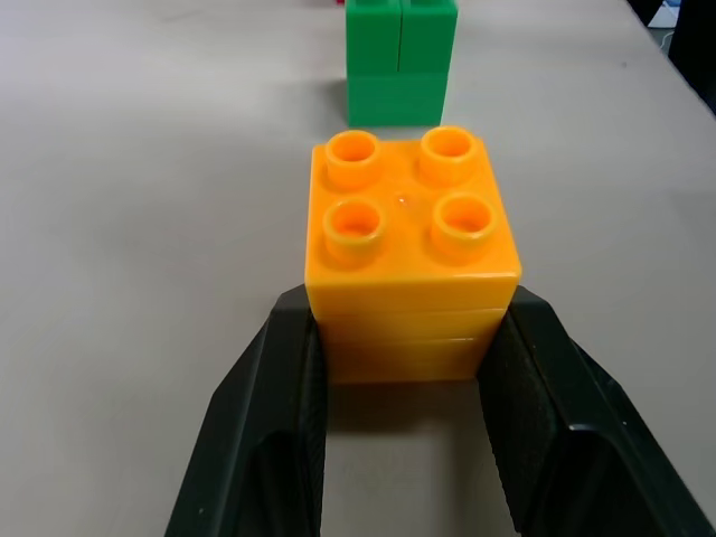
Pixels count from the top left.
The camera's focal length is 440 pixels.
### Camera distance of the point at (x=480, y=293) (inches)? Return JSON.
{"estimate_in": 2.7}

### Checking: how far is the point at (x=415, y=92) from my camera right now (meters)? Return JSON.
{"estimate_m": 0.138}

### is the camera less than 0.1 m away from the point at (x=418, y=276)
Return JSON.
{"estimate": true}

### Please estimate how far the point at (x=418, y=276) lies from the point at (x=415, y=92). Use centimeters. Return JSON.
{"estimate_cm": 9.1}

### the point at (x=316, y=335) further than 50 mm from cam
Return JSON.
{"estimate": true}

